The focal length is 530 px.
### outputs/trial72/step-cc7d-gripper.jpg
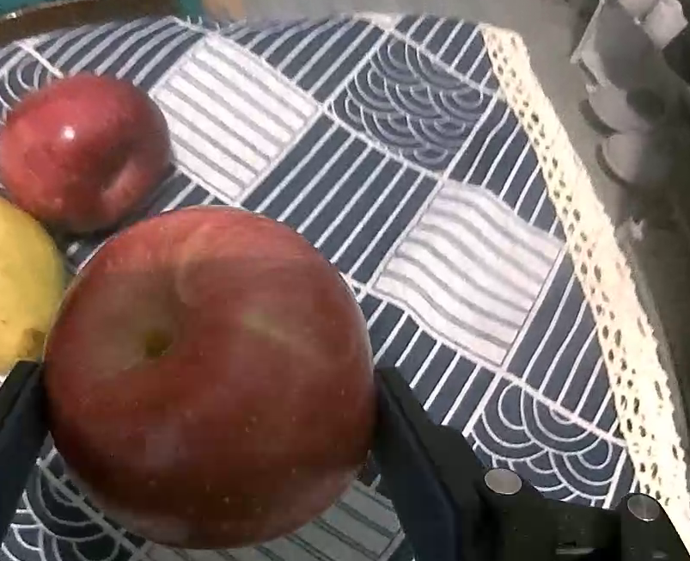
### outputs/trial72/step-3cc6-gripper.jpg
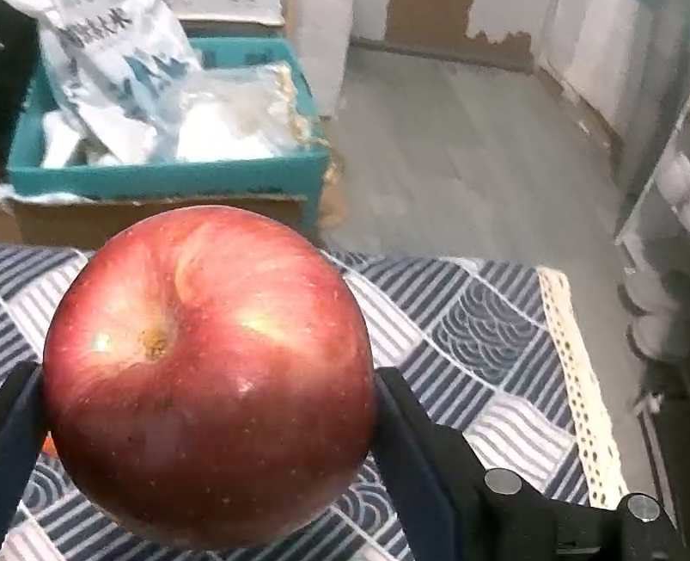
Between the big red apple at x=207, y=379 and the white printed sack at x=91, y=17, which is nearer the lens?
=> The big red apple.
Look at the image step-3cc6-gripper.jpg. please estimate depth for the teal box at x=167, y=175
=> 51.7 centimeters.
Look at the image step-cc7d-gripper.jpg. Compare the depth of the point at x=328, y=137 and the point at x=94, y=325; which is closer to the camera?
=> The point at x=94, y=325.
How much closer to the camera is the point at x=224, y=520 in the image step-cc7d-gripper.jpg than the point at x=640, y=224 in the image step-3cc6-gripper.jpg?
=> 102.2 centimeters.
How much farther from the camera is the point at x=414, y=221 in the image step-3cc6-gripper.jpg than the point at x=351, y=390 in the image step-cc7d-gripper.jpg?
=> 100.0 centimeters.
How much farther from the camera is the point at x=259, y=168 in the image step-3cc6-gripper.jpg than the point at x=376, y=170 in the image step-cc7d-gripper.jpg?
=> 27.9 centimeters.
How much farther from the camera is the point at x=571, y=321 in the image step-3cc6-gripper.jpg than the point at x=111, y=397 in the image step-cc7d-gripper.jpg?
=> 33.1 centimeters.
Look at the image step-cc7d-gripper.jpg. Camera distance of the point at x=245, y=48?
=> 26.5 centimeters.
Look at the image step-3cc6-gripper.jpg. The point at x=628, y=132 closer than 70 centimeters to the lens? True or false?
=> False.
